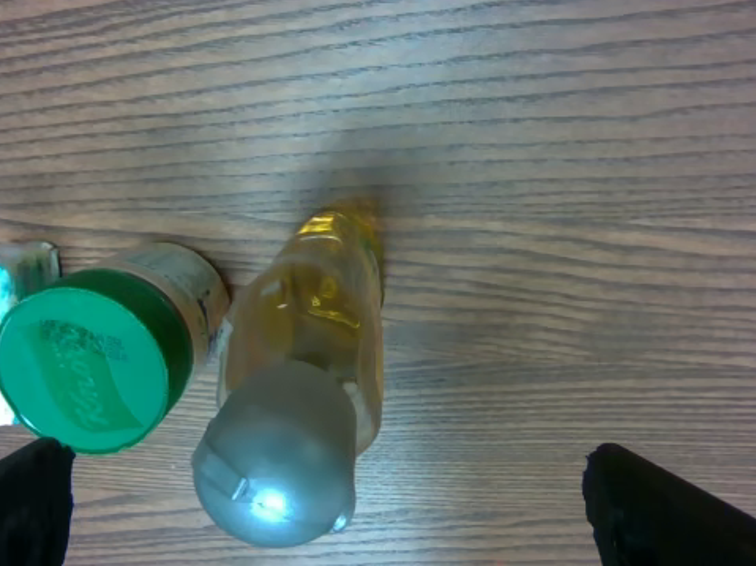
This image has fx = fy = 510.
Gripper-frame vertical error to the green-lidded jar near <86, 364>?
down by 3.1cm

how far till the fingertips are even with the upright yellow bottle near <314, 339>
approximately 3.1cm

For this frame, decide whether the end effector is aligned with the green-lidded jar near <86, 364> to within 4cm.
no

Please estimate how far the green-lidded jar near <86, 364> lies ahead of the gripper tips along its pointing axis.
approximately 7.9cm

